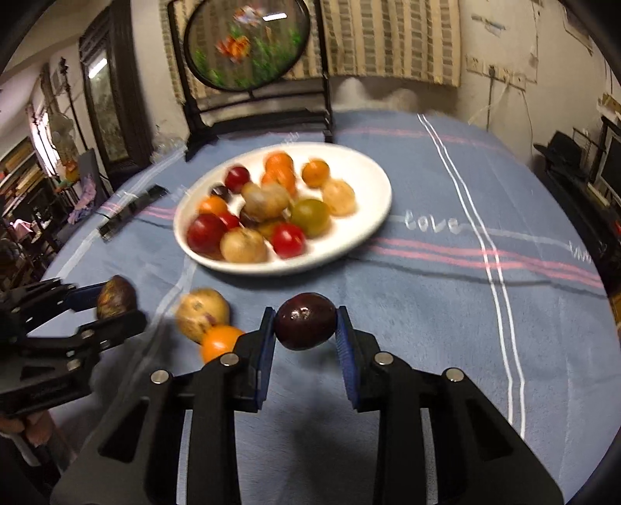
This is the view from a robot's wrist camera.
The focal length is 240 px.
Query: Tell me which of the point at (179, 314) and the dark plum located at (306, 321) is more distant from the lens.
Result: the point at (179, 314)
Query: What depth does the camera see the point at (200, 312) at?
Result: 16.4 centimeters
Query: Report the depth value at the point at (223, 129).
Result: 50.5 centimeters
